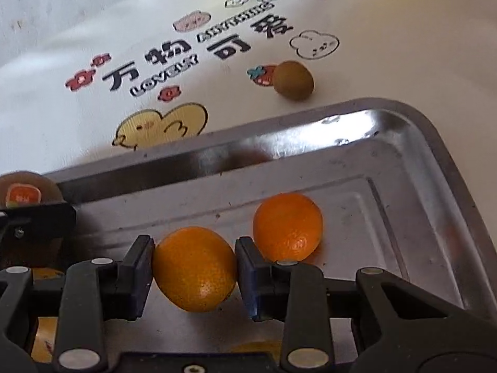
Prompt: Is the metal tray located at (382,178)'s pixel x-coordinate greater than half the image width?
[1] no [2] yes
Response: 2

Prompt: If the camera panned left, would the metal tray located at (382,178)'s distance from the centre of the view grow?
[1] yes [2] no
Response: 1

